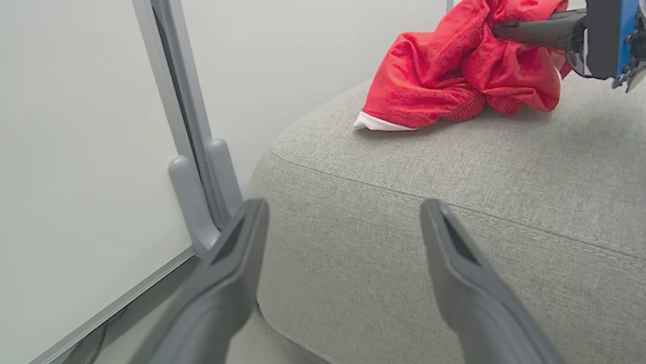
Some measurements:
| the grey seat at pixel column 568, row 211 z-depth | 25 centimeters |
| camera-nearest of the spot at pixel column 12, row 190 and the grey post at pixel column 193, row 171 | the spot at pixel column 12, row 190 |
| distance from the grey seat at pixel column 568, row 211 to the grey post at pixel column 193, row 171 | 57 centimeters |
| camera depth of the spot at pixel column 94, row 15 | 51 centimeters |
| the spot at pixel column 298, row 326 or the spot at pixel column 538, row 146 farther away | the spot at pixel column 298, row 326 |
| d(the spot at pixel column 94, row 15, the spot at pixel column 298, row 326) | 45 centimeters |
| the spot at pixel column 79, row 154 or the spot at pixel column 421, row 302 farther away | the spot at pixel column 79, row 154 |
